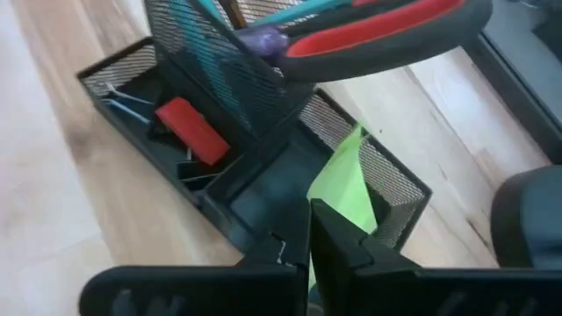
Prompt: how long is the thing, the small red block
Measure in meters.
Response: 0.051 metres.

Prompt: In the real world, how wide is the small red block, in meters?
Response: 0.020 metres.

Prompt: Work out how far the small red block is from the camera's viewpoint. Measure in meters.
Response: 0.190 metres.

